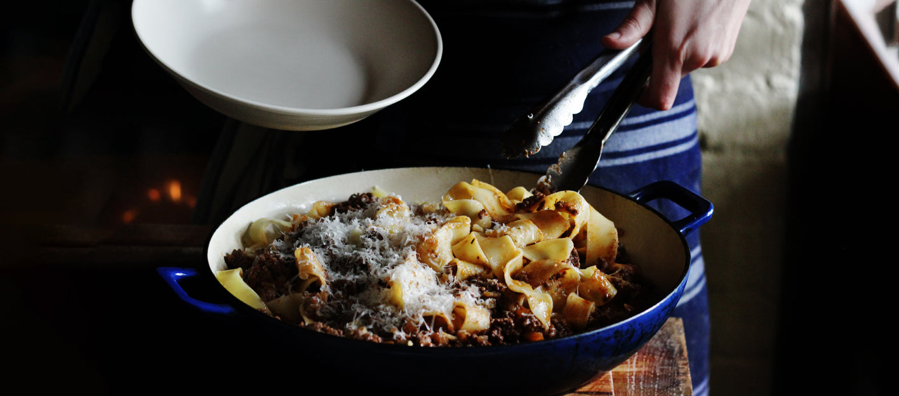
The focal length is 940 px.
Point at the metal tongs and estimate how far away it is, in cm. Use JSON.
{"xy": [572, 104], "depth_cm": 61.9}
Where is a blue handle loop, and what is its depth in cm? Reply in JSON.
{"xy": [682, 200], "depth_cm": 65.7}
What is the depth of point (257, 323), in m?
0.495
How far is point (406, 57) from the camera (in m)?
0.626
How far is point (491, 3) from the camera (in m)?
0.788
